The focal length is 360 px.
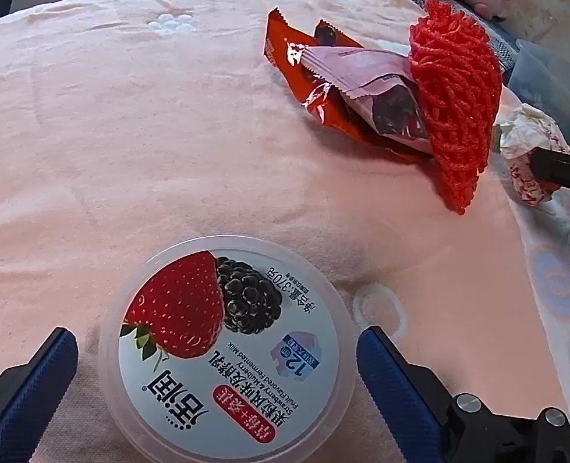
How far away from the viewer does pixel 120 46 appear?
22.9cm

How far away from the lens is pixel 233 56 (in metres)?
0.237

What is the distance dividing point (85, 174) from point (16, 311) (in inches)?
3.06

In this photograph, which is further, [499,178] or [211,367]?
[499,178]

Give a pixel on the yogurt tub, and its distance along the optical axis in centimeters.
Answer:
[227,359], 10.8 centimeters

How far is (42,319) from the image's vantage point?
0.116 meters

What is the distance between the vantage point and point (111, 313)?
0.354ft

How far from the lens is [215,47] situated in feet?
0.792

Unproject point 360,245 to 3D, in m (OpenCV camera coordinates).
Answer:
(0.035, 0.006, 0.164)

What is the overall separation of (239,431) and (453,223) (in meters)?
0.153

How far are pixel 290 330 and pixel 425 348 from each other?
0.220ft

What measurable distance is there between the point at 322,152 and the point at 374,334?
11.2 centimetres

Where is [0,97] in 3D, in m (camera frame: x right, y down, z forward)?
(-0.197, -0.099, 0.182)

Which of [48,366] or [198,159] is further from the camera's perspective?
[198,159]

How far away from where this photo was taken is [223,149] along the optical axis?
0.182 metres

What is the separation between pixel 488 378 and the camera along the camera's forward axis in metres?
0.140

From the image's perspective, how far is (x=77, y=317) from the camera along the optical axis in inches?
4.74

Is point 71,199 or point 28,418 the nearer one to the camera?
point 28,418
